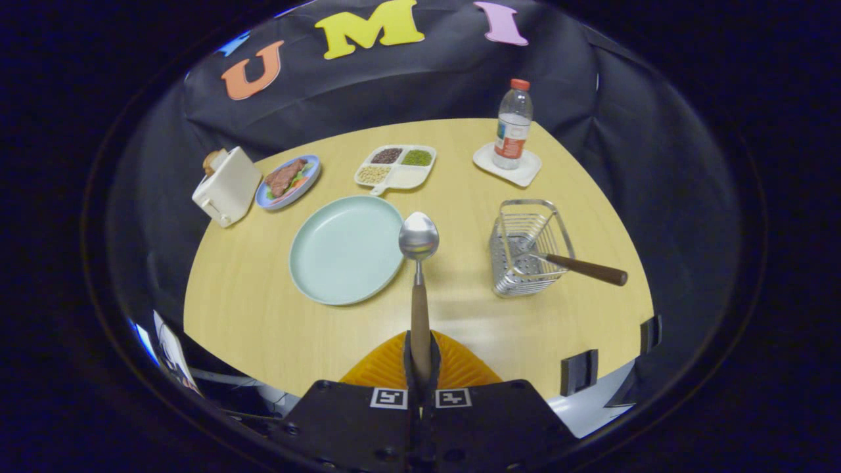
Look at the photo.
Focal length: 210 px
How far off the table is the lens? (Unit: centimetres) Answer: 27.9 cm
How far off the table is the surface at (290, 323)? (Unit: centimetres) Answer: 0.0 cm
